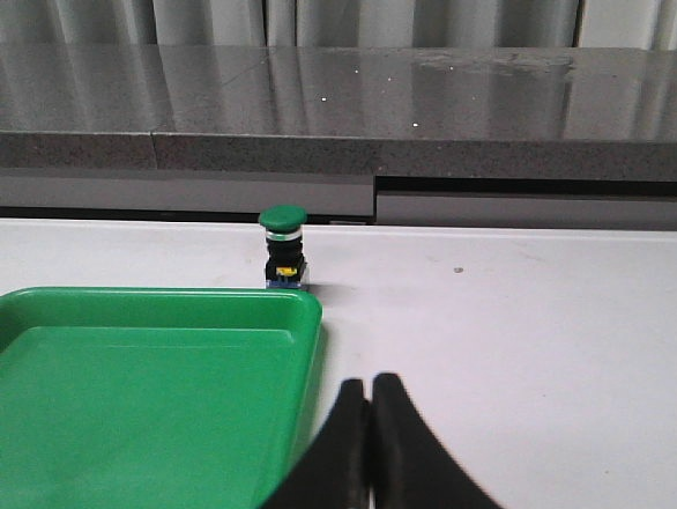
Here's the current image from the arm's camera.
The left/right gap between the gripper fingers and the green tray near [153, 404] measures 6 in left.
The approach-axis offset between the TCP and the green tray near [153, 404] is 9 in.
